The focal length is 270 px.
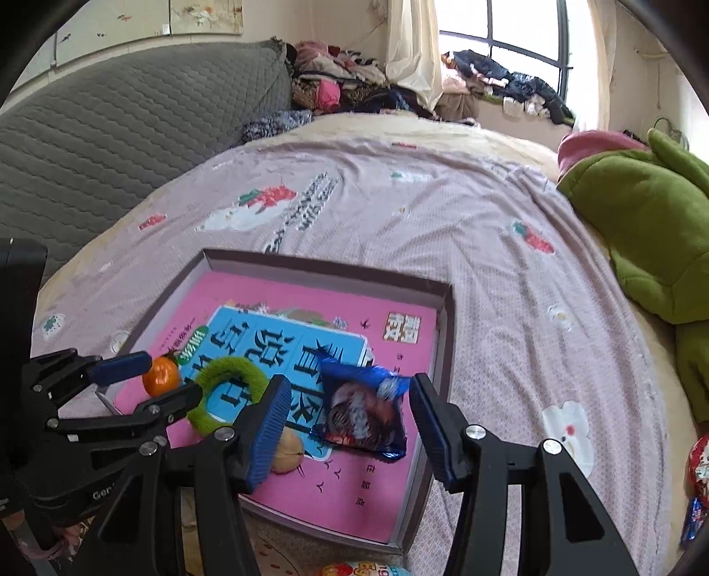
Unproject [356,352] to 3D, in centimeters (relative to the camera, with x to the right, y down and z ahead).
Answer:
(0.3, 3.6, 23.1)

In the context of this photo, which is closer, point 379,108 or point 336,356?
point 336,356

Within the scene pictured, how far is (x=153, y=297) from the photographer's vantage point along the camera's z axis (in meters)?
0.288

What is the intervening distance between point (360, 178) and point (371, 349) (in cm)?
36.4

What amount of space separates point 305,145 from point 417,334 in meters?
0.653

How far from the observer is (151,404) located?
0.361ft

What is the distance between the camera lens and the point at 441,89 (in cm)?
155.1

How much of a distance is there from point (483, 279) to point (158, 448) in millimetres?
316

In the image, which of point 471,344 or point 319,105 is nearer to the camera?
point 471,344

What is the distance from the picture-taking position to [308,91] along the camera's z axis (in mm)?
1215

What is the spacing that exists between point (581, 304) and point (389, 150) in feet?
1.795

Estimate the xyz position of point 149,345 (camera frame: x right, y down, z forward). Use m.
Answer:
(-0.225, 0.039, 0.240)

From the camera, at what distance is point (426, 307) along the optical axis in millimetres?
257

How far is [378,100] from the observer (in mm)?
1316

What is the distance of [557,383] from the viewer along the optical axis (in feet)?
0.618

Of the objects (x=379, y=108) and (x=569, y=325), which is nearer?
(x=569, y=325)

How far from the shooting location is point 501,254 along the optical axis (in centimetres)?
31.0

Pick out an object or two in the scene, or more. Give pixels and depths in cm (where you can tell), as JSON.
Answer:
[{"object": "bright window", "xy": [523, 31]}, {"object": "blue snack pack", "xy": [365, 414], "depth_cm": 16.4}]
